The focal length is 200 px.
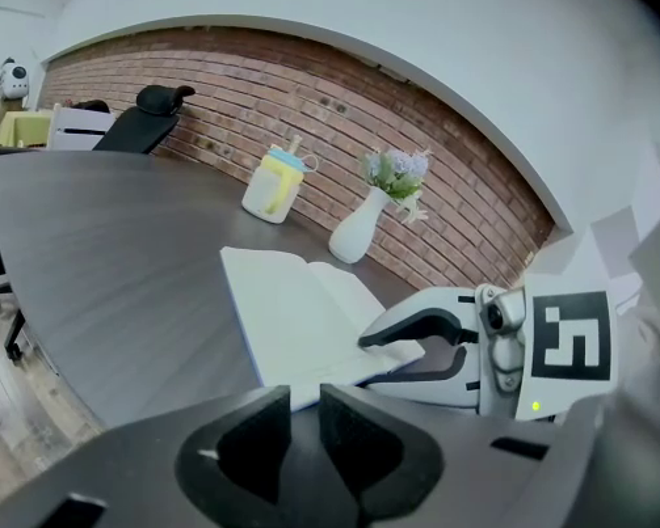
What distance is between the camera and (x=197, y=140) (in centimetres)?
73.9

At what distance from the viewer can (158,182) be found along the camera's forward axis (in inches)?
12.68

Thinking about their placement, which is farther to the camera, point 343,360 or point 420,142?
point 420,142

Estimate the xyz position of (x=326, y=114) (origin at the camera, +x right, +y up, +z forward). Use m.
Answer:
(-0.001, 0.586, 0.696)

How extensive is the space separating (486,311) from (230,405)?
0.179 metres

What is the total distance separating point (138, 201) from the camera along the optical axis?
0.225 metres

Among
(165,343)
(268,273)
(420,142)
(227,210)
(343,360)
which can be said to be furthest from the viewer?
(420,142)

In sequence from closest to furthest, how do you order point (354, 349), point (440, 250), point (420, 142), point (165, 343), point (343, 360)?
point (165, 343)
point (343, 360)
point (354, 349)
point (420, 142)
point (440, 250)

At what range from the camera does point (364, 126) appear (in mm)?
700

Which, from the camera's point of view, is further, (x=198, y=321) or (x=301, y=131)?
(x=301, y=131)

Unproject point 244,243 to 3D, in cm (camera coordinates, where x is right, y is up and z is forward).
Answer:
(-13.6, 3.6, 30.2)

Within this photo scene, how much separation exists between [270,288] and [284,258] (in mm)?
92

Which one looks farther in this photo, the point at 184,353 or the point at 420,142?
the point at 420,142

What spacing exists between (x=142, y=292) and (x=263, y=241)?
0.239 m

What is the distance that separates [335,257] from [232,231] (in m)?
0.278

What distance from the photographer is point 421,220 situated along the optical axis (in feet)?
2.545

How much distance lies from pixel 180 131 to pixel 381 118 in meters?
0.909

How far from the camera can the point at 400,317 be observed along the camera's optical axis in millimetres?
172

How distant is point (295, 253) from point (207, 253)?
189 millimetres

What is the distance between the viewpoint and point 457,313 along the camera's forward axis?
150 millimetres

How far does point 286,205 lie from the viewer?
479 mm

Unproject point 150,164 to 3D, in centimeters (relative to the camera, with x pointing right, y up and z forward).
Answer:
(-48.9, 30.3, 40.3)

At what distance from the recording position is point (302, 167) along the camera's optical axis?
17.81 inches
